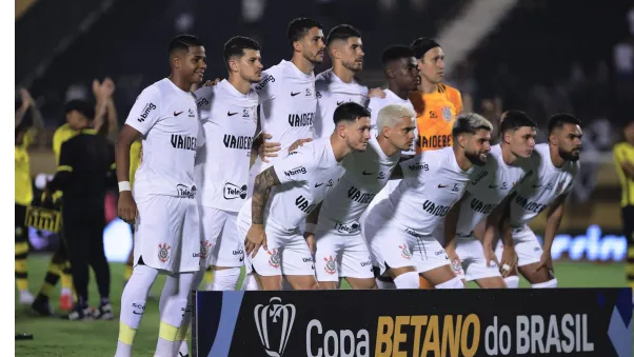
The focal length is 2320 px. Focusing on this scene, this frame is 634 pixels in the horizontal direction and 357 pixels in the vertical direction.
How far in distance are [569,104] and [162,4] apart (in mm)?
7562

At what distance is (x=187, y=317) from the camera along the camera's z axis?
13748 mm

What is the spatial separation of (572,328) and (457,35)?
30.7 meters

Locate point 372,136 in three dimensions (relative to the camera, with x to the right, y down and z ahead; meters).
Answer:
(0.35, -0.26, 14.55)

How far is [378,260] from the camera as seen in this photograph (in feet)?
52.3

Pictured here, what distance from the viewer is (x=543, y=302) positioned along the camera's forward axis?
14934 mm

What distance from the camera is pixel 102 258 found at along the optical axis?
20.5m

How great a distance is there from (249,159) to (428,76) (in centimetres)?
239

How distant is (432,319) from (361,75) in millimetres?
25748

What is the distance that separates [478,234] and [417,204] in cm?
852

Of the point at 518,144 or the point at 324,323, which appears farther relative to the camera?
the point at 518,144

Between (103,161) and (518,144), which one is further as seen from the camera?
(103,161)

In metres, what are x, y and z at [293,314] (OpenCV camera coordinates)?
(-0.13, 0.74, 12.70)

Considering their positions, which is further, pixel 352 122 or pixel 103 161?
pixel 103 161

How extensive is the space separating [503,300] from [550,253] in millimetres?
2547

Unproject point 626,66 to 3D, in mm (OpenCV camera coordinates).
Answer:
(5703, -2060, 42762)

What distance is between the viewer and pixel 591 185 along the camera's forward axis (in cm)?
3829

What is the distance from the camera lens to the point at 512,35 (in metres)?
45.8

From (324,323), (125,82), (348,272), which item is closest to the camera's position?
(324,323)

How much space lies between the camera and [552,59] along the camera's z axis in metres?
44.1

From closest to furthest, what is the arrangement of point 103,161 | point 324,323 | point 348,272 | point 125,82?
1. point 324,323
2. point 348,272
3. point 103,161
4. point 125,82

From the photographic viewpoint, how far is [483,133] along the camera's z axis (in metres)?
15.1

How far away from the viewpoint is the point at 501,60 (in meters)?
44.2
